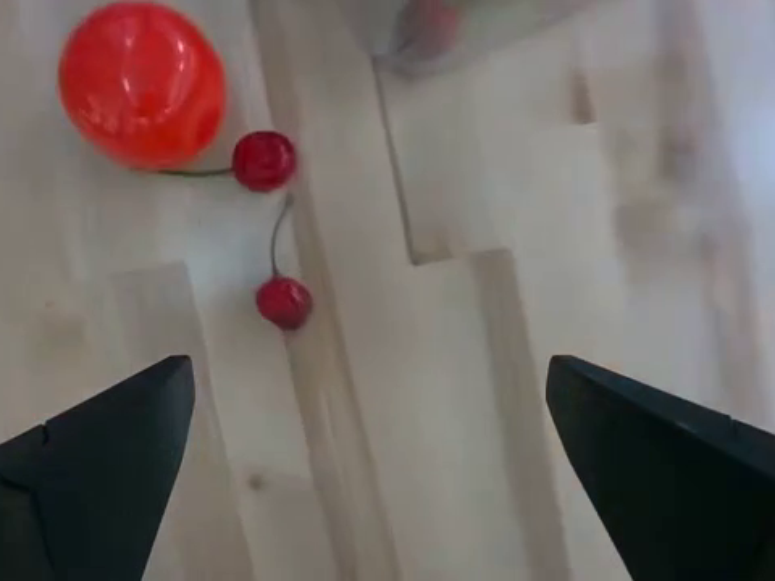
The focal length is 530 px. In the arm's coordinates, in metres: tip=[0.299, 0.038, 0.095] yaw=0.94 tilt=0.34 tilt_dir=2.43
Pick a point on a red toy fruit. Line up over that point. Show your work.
Red toy fruit: at (139, 63)
Where the gripper would land: (356, 329)
Offset right in the image ≈ -0.070 m
Offset up in the image ≈ 0.086 m
Image right, in the arm's axes = (cos(yaw), sin(yaw)) = (cos(0.94), sin(0.94)) = (0.590, 0.808)
Image up, in the arm's axes = (-sin(yaw), cos(yaw)) = (-0.808, 0.590)
Move = offset right × image right + offset up × image up = -0.070 × (0.590, 0.808) + 0.086 × (-0.808, 0.590) = (-0.111, -0.006) m
Goal = tip + move = (0.299, 0.038) + (-0.111, -0.006) = (0.188, 0.032) m
Distance to move = √((-0.111)² + (-0.006)²) = 0.111 m
Already lined up (within 0.02 m)? 0.111 ≥ 0.02, so no
